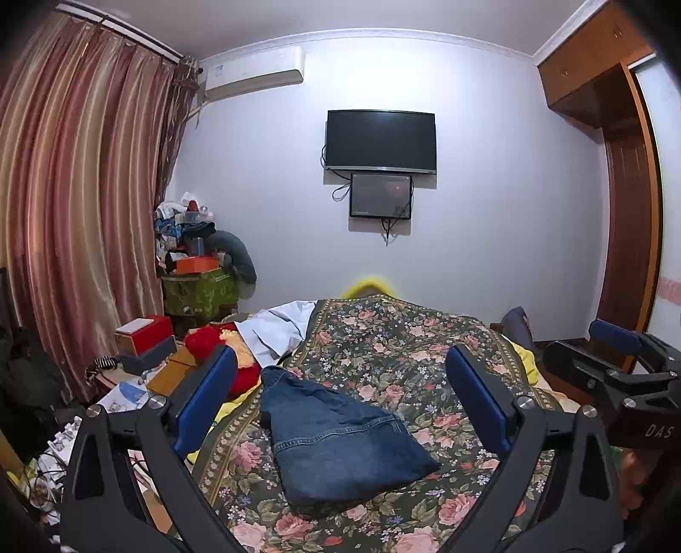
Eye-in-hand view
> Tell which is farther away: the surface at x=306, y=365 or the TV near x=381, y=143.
The TV near x=381, y=143
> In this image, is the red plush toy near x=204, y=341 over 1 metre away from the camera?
No
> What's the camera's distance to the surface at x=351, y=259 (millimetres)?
Around 1827 millimetres
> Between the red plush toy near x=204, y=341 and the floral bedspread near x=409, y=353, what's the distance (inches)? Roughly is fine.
Around 24 inches
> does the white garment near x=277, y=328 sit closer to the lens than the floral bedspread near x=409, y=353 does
No
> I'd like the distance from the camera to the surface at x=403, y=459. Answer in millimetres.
Around 346 millimetres
